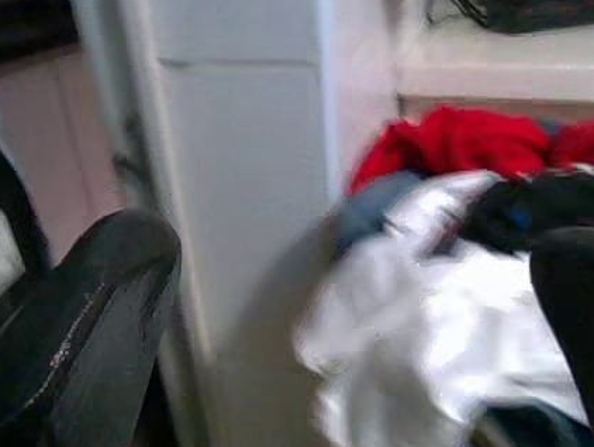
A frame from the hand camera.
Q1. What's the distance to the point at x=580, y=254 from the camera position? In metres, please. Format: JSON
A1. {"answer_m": 0.088}

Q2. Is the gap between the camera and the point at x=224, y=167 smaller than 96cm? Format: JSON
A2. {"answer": true}

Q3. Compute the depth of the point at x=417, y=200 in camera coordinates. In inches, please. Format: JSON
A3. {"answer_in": 14.6}

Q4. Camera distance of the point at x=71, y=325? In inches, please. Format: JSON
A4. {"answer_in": 2.5}

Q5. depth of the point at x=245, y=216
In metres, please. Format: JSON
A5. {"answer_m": 0.461}

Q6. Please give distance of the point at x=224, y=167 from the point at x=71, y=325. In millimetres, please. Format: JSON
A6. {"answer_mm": 386}

